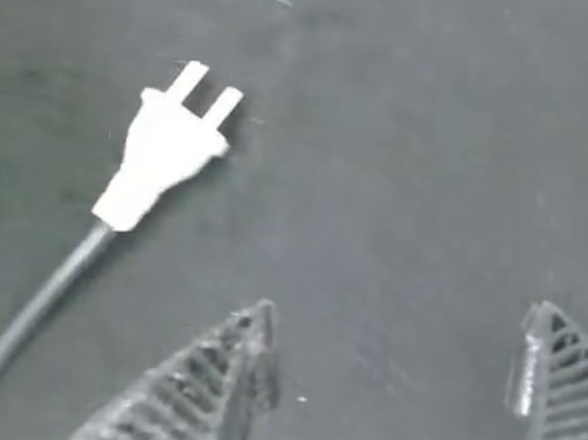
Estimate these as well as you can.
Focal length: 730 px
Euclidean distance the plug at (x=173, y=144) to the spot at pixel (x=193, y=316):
2.0 inches.
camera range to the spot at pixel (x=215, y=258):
8.4 inches.
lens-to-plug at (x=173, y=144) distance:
8.5 inches.
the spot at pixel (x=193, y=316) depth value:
8.3 inches.
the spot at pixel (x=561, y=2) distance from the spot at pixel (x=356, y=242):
3.9 inches.
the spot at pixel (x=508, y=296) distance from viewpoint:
8.4 inches.
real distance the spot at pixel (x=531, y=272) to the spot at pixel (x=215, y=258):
3.7 inches.
